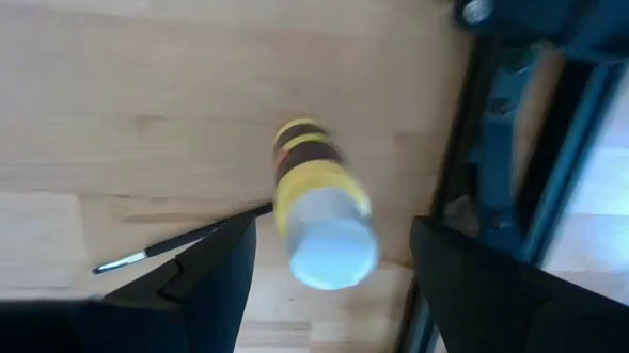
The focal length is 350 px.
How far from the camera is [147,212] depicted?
0.657 feet

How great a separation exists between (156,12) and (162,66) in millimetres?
25

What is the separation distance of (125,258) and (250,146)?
107mm

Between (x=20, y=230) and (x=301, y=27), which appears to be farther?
(x=20, y=230)

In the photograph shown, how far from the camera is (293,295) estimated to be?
0.24 metres

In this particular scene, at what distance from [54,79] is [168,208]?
87 mm

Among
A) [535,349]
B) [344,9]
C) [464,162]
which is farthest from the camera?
[464,162]

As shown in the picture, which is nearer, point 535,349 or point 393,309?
point 535,349

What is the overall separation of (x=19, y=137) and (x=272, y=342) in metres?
0.20

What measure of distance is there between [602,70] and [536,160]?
5.6cm

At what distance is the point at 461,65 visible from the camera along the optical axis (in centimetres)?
18.6

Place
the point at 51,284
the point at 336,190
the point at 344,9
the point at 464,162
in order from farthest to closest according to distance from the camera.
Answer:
1. the point at 51,284
2. the point at 464,162
3. the point at 344,9
4. the point at 336,190

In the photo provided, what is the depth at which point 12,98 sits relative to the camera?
0.547 feet

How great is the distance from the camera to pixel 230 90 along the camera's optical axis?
178mm

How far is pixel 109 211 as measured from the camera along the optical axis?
7.77 inches

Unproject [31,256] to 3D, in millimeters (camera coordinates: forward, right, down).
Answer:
(203, -171, 48)

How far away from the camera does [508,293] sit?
2.54 inches

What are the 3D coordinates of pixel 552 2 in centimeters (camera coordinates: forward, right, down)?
(14.7, 10.1, -7.4)

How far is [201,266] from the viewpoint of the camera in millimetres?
70

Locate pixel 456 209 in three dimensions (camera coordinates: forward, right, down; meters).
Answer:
(0.193, 0.078, 0.018)

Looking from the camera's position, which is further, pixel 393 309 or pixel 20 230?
pixel 393 309

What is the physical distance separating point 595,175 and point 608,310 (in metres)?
0.22

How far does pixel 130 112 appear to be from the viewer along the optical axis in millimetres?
176
